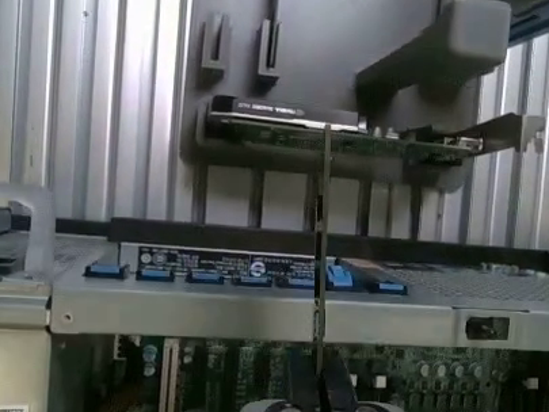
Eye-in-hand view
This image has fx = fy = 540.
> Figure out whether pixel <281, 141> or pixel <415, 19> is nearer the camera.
pixel <281, 141>
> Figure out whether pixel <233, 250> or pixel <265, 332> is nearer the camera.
pixel <265, 332>
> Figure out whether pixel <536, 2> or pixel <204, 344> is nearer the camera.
pixel <536, 2>
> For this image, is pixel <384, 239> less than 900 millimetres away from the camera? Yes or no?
yes
